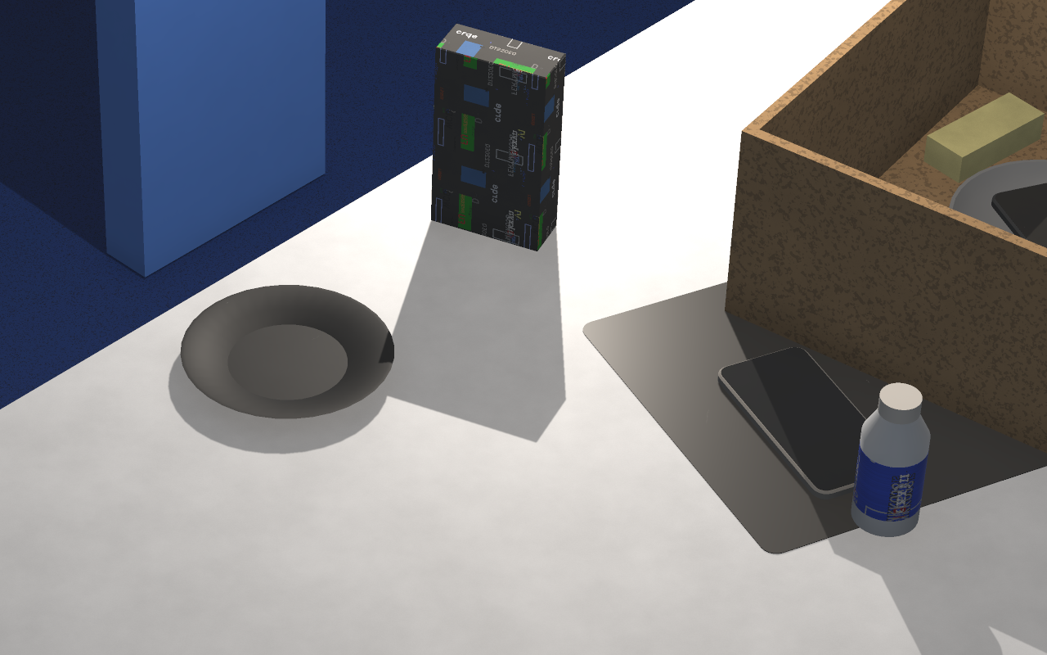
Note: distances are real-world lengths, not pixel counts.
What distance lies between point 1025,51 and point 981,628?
65.3cm

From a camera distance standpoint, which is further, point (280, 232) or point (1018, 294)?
point (280, 232)

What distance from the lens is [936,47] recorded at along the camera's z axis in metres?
2.808

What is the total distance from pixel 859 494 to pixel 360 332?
16.14 inches

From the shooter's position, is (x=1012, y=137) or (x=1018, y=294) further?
(x=1012, y=137)

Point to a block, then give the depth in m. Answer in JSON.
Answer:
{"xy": [983, 137], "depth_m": 2.817}

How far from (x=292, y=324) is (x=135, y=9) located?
1139 mm

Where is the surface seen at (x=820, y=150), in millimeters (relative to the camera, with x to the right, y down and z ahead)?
(231, -138, 2683)

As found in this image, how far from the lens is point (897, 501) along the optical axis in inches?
96.46

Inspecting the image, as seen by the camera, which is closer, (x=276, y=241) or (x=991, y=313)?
(x=991, y=313)

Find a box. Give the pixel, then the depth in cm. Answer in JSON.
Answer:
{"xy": [496, 136], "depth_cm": 267.0}

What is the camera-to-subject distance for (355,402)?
2543 millimetres

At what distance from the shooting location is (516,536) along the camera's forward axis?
245.7 centimetres

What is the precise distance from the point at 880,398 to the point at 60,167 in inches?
73.20

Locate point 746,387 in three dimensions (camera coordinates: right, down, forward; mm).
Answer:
(167, 45, 2584)

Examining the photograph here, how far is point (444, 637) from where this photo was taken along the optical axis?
237.3 cm

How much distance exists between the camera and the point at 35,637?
92.82 inches

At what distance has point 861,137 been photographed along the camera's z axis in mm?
2744

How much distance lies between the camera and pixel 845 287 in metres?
2.584
